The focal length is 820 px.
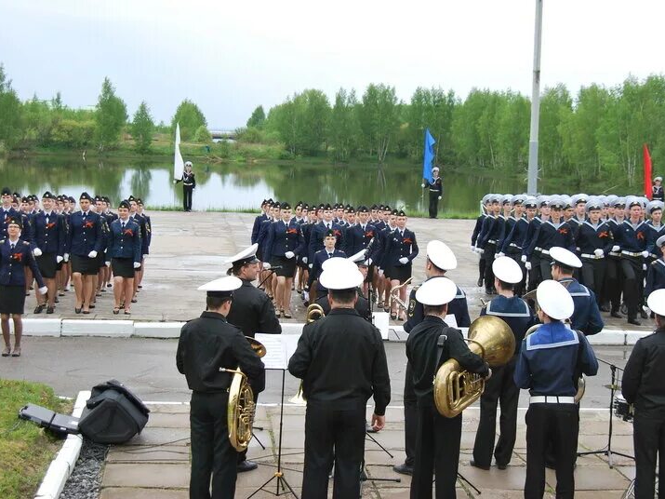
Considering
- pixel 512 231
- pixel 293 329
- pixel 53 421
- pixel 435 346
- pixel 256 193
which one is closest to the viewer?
pixel 435 346

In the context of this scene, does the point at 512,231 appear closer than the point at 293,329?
No

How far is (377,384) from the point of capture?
6001mm

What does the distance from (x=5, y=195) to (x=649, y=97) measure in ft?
232

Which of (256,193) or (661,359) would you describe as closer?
(661,359)

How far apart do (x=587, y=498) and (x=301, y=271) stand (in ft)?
32.0

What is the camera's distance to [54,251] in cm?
1431

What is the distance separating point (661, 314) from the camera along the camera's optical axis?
6.51 metres

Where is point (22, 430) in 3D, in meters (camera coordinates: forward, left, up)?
(7.74, 2.93, -1.71)

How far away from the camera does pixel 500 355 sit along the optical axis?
21.9 feet

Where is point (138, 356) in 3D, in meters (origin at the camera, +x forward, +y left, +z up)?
(11.72, 2.78, -1.52)

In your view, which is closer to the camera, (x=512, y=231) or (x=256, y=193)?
(x=512, y=231)

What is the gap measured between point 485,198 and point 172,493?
1273 centimetres

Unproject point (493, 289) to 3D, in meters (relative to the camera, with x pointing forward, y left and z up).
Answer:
(17.09, -3.38, -0.85)

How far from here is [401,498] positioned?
699cm

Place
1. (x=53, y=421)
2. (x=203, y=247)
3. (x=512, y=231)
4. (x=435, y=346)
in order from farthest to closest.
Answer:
(x=203, y=247)
(x=512, y=231)
(x=53, y=421)
(x=435, y=346)

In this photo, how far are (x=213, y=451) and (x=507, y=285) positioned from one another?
306cm

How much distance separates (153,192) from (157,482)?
1897 inches

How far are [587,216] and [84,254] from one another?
918cm

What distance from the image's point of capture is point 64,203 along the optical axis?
1531 centimetres

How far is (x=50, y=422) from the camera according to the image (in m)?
7.89

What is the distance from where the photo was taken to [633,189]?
69.9 m

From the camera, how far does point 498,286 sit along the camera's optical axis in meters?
7.62
